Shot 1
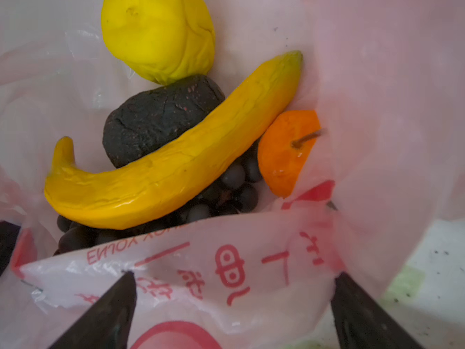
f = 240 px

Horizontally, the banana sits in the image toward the left.
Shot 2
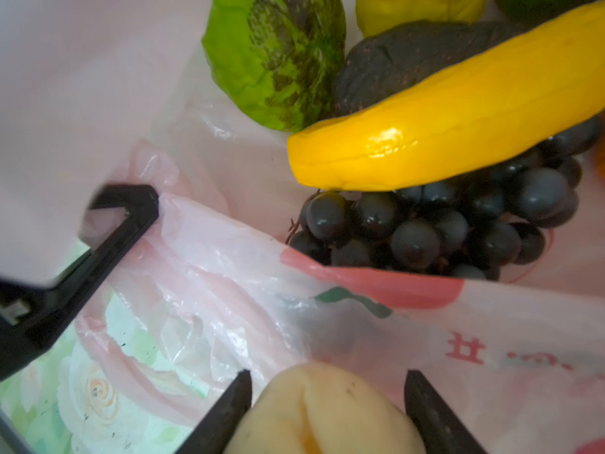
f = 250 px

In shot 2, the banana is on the right.
